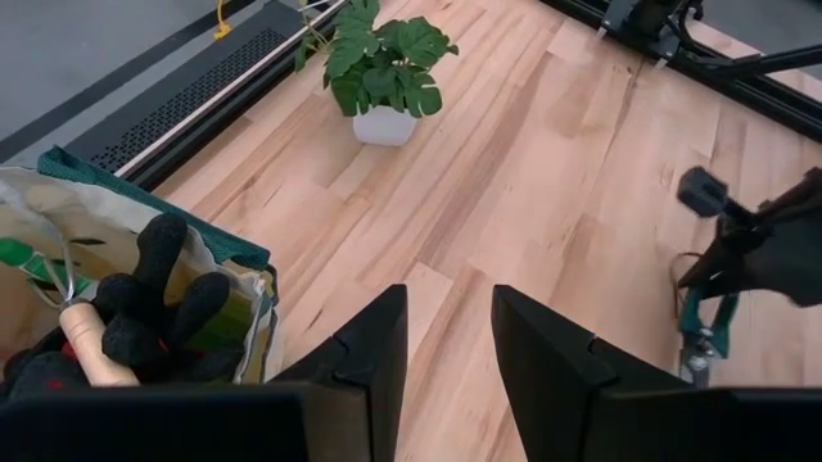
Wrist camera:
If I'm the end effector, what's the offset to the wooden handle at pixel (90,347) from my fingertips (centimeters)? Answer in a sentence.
To touch the wooden handle at pixel (90,347), the robot must shift its gripper 17.5 cm left, 7.0 cm down and 8.0 cm forward.
